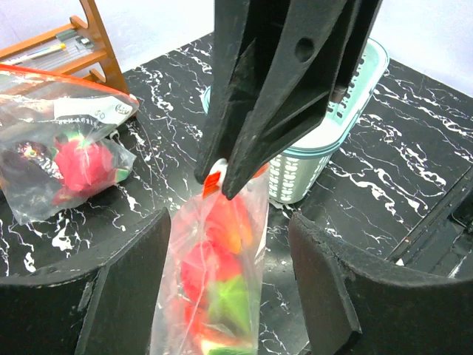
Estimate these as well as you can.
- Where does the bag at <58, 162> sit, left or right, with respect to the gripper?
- Left.
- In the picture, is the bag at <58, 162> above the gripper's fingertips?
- Yes.
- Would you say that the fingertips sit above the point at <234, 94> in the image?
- No.
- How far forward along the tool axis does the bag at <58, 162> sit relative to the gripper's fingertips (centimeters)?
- 22.6 cm.
